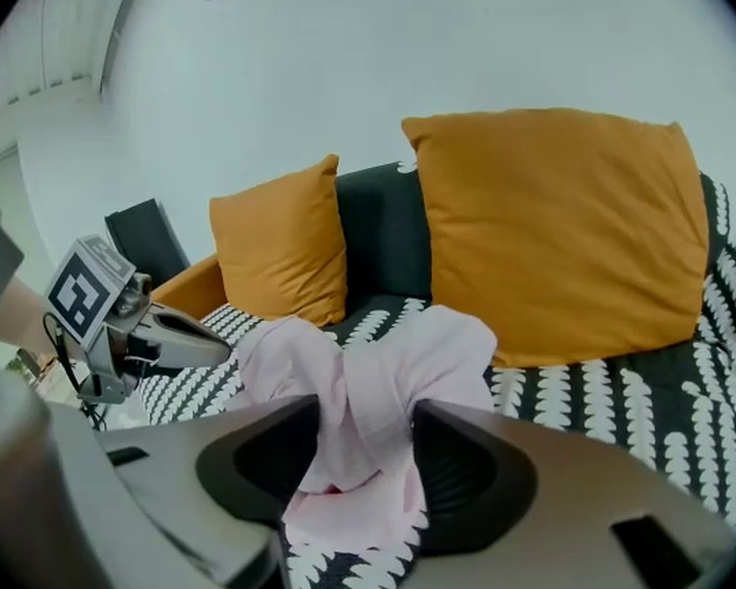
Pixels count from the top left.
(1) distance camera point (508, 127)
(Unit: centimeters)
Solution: About 17.0 centimeters.
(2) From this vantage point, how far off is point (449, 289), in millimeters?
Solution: It's about 281 millimeters away.
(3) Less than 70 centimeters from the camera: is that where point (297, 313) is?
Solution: Yep
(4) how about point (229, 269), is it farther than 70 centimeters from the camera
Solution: Nope
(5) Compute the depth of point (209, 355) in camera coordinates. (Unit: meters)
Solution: About 0.162 meters.
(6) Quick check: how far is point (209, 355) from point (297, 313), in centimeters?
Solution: They're about 25.7 centimeters apart.
